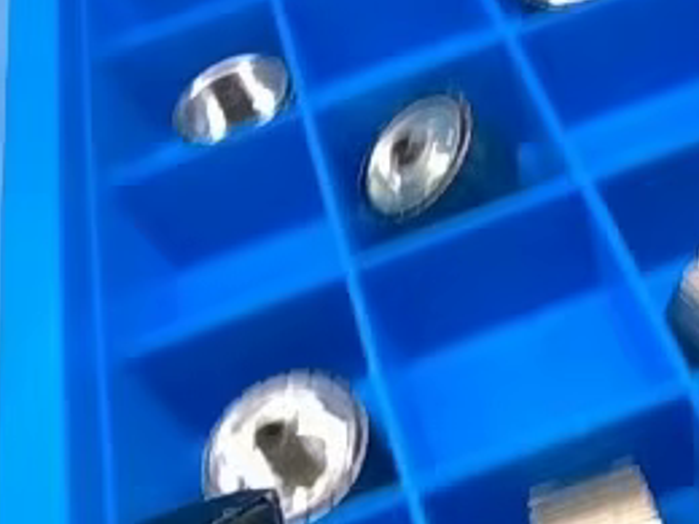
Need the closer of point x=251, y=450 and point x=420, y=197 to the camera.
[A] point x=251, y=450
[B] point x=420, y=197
A
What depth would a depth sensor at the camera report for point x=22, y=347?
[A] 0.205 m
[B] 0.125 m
A
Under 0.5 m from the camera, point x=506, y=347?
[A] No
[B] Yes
B
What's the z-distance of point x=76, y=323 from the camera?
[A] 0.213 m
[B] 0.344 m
A
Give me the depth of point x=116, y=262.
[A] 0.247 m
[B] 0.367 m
A
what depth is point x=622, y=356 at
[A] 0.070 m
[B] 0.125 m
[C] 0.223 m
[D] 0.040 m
C
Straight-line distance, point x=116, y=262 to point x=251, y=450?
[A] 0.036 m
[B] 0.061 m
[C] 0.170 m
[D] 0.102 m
B
